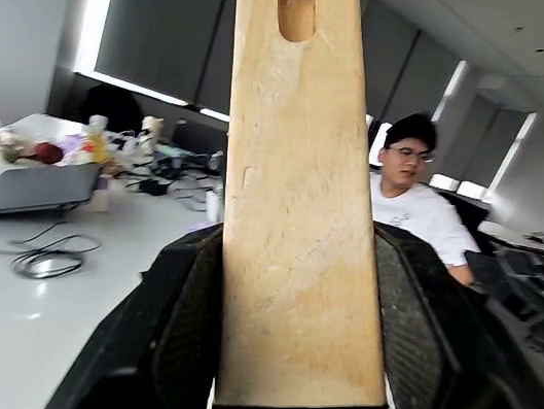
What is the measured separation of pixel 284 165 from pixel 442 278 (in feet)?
0.155

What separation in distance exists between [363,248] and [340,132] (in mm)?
33

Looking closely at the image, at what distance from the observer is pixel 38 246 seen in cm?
62.2

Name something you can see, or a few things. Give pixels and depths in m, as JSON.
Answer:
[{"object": "held leg", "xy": [298, 126], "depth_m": 0.088}]

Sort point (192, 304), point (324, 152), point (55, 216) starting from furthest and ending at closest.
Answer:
point (55, 216) > point (324, 152) > point (192, 304)

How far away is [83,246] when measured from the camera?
0.670 metres

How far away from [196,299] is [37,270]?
0.632 metres

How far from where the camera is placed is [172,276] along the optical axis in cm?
6.5

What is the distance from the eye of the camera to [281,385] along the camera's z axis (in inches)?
2.86

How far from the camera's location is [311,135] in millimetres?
87

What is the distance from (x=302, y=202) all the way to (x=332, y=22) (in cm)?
5.5

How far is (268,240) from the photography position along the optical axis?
0.081 m

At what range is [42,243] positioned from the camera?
2.095ft

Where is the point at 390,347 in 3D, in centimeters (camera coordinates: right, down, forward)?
(2.7, 3.3, 7.0)

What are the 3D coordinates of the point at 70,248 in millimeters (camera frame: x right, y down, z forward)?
(-400, 88, 646)

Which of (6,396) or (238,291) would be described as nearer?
(238,291)

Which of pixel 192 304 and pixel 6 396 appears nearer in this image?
pixel 192 304

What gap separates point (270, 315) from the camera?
0.076 metres
